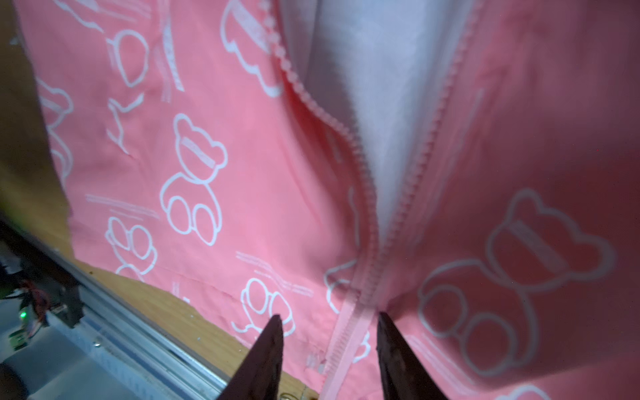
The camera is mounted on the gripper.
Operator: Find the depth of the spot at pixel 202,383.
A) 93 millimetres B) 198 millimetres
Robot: B
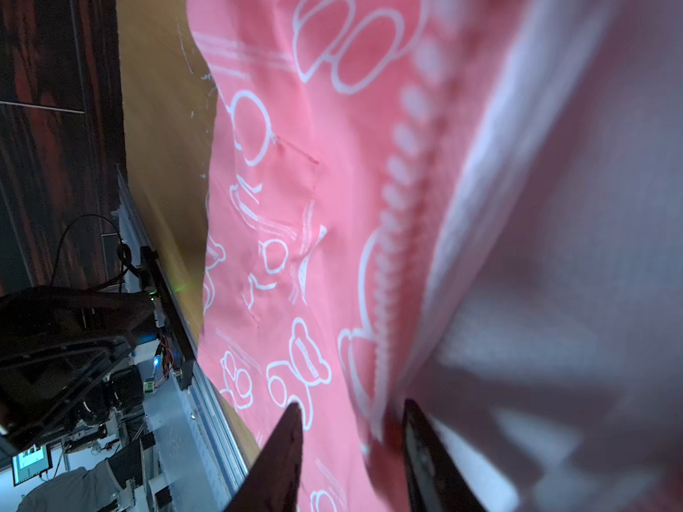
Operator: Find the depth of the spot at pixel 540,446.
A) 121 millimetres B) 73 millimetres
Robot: B
